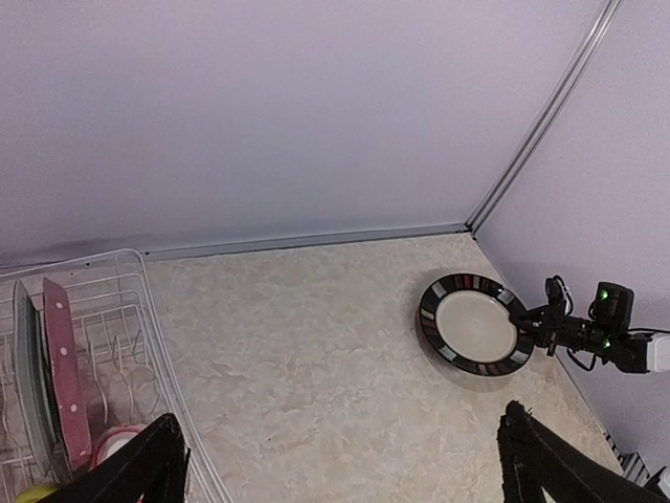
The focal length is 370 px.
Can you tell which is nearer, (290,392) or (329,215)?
(290,392)

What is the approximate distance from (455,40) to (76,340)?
0.706 m

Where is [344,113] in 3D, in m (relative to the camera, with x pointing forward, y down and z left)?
(0.533, -0.209, -0.014)

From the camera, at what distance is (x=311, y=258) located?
661mm

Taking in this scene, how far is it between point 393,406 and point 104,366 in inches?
15.97

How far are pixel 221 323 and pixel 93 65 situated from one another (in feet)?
1.251

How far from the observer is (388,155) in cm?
64.2

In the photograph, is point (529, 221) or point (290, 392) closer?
point (290, 392)

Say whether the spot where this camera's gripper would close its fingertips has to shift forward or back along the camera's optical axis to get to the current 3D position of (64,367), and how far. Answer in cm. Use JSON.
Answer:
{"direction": "forward", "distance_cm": 13.3}

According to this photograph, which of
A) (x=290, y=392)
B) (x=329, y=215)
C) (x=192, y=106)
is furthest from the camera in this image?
(x=329, y=215)

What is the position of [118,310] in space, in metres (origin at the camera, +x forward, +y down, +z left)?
(0.461, 0.083, 0.309)

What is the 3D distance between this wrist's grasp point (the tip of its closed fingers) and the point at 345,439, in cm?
40.7

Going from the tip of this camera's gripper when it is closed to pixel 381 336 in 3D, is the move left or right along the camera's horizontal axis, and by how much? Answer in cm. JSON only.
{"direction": "right", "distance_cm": 7.3}

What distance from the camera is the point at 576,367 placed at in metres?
0.671

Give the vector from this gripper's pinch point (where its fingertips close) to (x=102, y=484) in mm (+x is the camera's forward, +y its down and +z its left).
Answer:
(-38, -2, 51)

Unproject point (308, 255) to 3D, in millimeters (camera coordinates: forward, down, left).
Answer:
(664, 5, 49)

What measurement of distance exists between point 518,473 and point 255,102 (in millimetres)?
480

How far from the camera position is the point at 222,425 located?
1.342 feet

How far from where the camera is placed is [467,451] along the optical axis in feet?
1.589

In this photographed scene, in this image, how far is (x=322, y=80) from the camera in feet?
1.542

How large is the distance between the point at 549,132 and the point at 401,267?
19.06 inches

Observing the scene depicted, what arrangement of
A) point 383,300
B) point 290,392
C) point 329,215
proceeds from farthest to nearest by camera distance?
point 329,215 > point 383,300 > point 290,392

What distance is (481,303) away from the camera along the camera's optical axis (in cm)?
66.4

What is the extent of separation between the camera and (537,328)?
587 mm

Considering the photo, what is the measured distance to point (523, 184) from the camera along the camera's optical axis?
0.822 m

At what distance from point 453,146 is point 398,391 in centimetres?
47.3

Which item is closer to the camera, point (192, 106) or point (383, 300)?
point (192, 106)
